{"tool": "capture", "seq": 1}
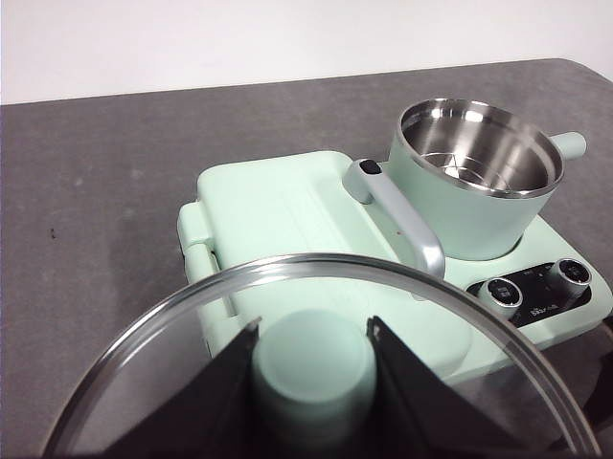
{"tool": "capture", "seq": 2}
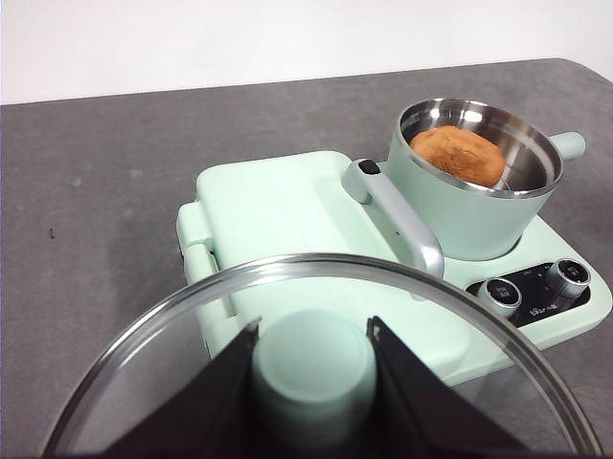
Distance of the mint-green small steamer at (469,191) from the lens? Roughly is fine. 36 centimetres
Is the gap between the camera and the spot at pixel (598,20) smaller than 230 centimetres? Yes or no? Yes
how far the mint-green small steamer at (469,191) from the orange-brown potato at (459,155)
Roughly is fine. 6 centimetres
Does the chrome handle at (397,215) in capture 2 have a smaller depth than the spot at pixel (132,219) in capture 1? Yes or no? Yes
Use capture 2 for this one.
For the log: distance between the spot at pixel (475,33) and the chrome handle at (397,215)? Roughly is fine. 66 centimetres
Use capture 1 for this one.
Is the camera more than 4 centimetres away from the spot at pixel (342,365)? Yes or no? Yes
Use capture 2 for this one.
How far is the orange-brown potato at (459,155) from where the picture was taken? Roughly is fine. 41 centimetres
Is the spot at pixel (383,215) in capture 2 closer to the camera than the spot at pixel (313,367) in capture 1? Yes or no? No
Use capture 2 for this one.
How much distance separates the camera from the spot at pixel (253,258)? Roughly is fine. 35 centimetres
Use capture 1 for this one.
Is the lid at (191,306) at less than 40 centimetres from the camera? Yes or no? Yes
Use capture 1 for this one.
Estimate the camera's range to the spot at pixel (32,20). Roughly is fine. 55 centimetres
